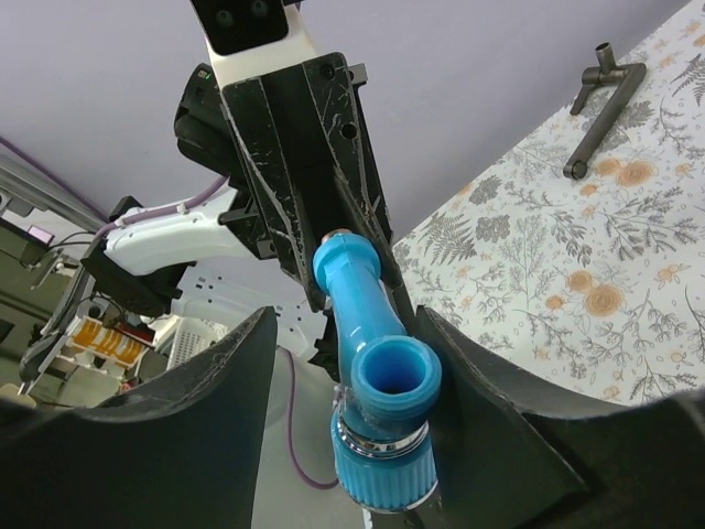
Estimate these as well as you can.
What's the range from the camera to the spot at pixel (527, 29)? Roughly is fine. Spell it out.
Sixty-nine centimetres.
What's the range from the camera to the spot at pixel (23, 511)? Roughly is fine. Spell it out.
Four centimetres.
What's the range from the camera to the spot at pixel (475, 230)? Roughly is fine. Spell it out.
Seventy centimetres.
What's the range from the camera to the spot at pixel (91, 90)? Roughly is fine. Spell it out.
Sixty-five centimetres.
What's the range from the camera to the spot at pixel (702, 227)? Roughly is fine. Spell it out.
Forty-five centimetres.
